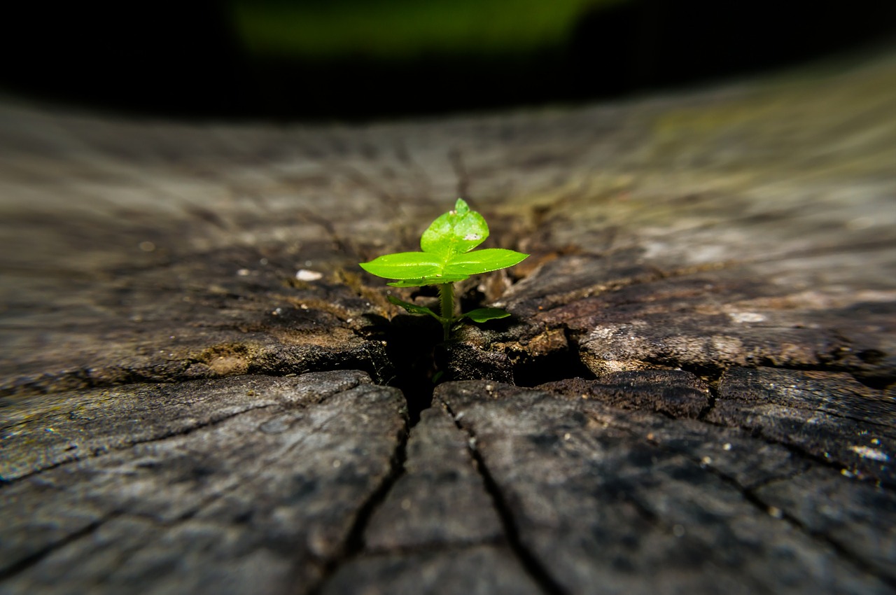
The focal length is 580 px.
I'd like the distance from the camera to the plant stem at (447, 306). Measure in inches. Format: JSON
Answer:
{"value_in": 5}
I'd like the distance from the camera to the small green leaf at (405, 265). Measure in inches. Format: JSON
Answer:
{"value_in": 5}
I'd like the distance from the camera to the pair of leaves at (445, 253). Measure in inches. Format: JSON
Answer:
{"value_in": 6}
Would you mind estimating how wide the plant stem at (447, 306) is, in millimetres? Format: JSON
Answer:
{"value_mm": 3}
